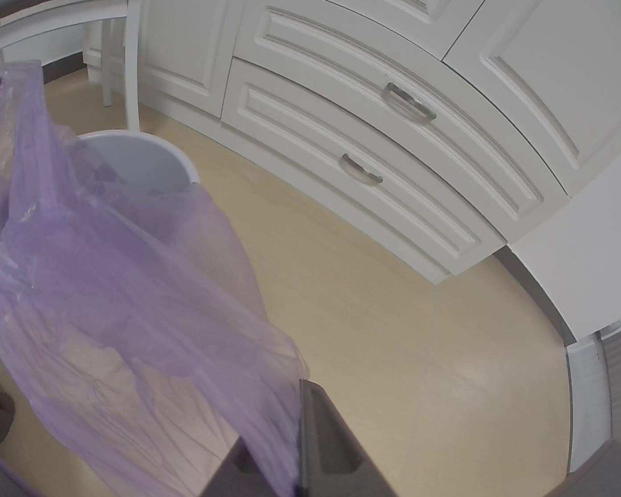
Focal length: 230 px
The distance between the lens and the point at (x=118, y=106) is 22.4 in.
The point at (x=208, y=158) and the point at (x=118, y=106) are 17.8 in apart.
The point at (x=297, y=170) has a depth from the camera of 24.0 in.
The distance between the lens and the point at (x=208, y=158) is 23.1 in.
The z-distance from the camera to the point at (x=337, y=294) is 20.2 in.
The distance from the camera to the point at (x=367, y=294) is 21.7 in.
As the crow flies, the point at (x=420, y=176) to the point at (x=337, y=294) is 12.7 in.
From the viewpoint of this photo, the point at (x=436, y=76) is 13.2 in away.
